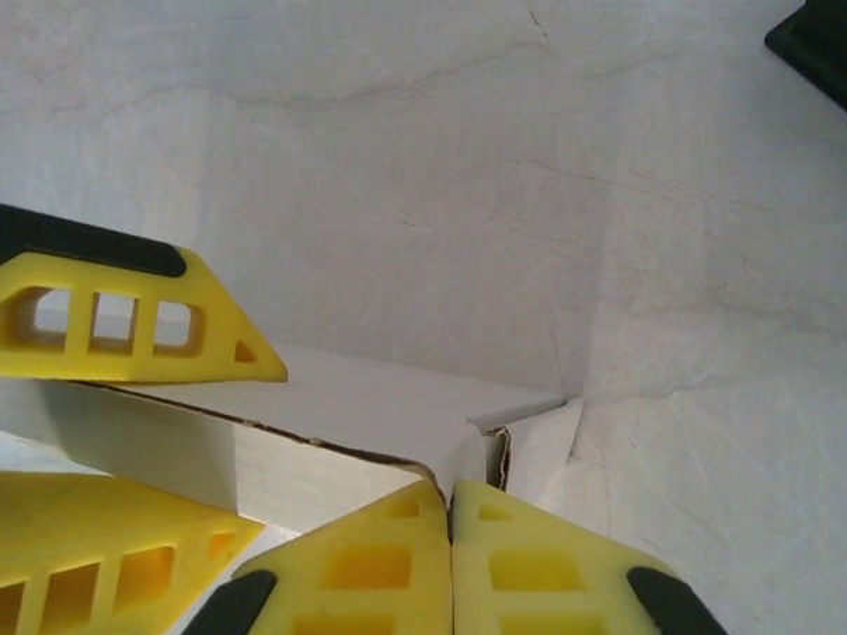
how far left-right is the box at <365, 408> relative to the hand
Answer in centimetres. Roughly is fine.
left by 2
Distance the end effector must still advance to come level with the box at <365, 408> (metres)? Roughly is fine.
0.03
